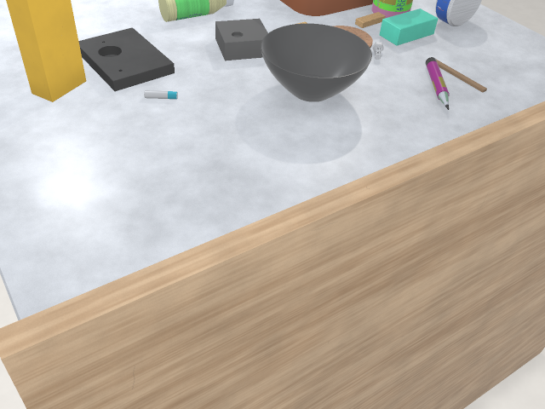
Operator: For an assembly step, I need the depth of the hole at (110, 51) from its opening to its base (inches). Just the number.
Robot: 0.6
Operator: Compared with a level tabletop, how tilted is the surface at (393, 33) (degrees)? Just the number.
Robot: 90
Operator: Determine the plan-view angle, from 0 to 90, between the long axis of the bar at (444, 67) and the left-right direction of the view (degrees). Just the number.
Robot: 54
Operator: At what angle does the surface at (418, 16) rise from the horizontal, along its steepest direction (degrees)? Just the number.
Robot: 0
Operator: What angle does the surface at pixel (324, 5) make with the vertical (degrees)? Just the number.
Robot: 0
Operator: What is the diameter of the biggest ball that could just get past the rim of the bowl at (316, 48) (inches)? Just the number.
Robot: 5.9
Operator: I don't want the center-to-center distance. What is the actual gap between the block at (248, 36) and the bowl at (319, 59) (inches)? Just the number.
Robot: 1.8
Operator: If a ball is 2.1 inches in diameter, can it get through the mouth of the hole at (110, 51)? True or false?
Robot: False.
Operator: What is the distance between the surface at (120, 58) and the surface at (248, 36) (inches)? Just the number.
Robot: 7.6
